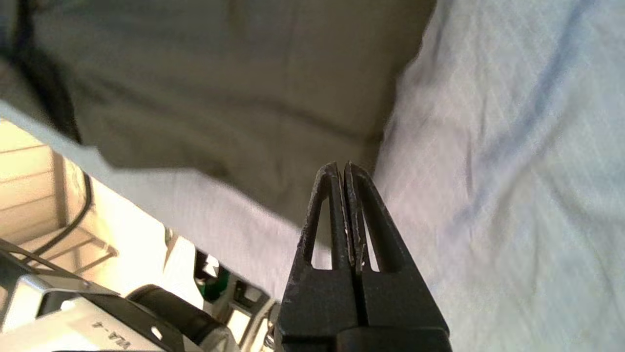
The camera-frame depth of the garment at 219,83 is 20.8 cm.
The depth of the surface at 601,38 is 13.2 cm.
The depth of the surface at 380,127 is 18.2 cm.
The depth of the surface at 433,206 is 18.4 cm.
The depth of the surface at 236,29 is 19.1 cm.
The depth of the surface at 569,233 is 15.6 cm.
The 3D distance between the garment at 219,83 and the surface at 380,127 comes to 10.9 cm.
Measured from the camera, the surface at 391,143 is 18.5 cm away.
